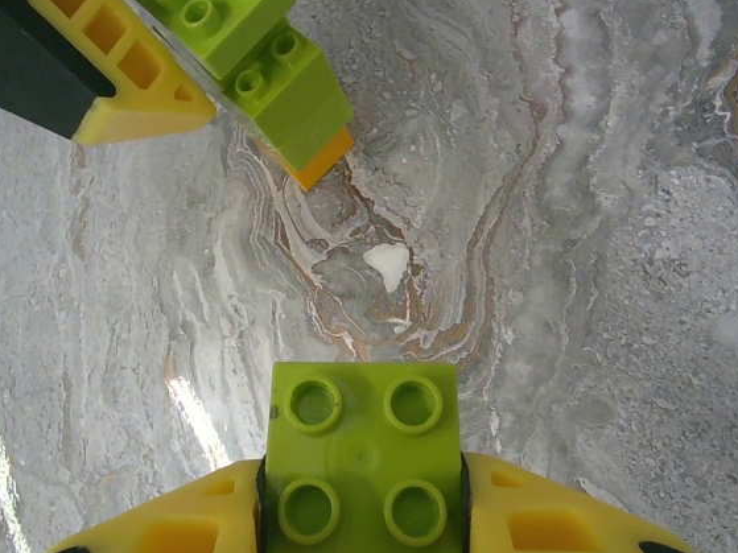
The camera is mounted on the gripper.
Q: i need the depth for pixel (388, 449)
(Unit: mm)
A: It's 81 millimeters away.
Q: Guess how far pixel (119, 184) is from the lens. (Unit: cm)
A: That's 27.1 centimeters.
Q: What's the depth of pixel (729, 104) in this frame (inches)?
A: Roughly 8.0 inches from the viewpoint.
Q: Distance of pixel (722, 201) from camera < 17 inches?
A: Yes.
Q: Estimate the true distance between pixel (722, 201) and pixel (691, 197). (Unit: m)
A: approx 0.011 meters
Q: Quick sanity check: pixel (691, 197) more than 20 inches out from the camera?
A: No.
